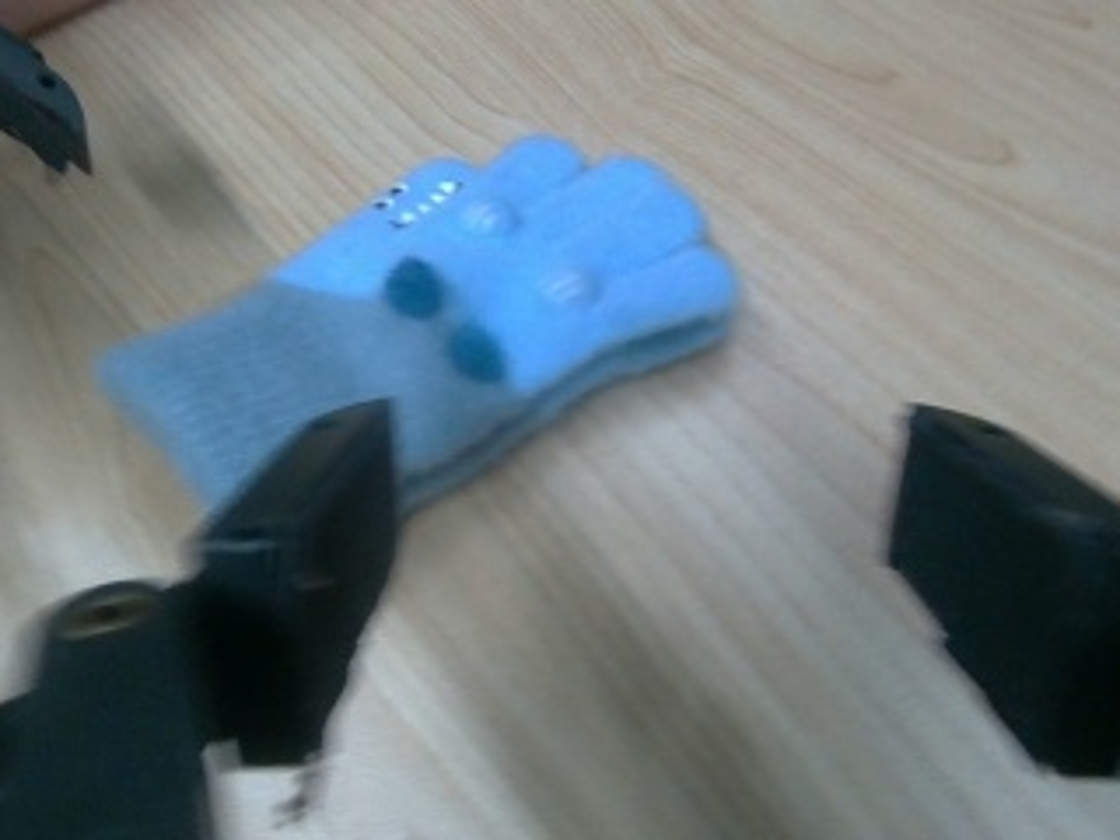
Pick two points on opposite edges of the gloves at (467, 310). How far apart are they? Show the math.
Actual size ≈ 13.0 cm
Opposite edges: (176, 472), (681, 192)
Apparent size = √((681 − 176)² + (472 − 192)²) = 577 px
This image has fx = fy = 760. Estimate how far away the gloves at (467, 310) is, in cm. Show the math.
Depth = focal length × actual size / apparent size = 760 × 13.0 / 577 = 17.1 cm
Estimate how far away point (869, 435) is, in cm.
17.3
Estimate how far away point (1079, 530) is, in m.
0.067
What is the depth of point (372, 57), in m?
0.240
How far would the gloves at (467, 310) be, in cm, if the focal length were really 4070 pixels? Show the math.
Depth = focal length × actual size / apparent size = 4070 × 13.0 / 577 = 91.7 cm
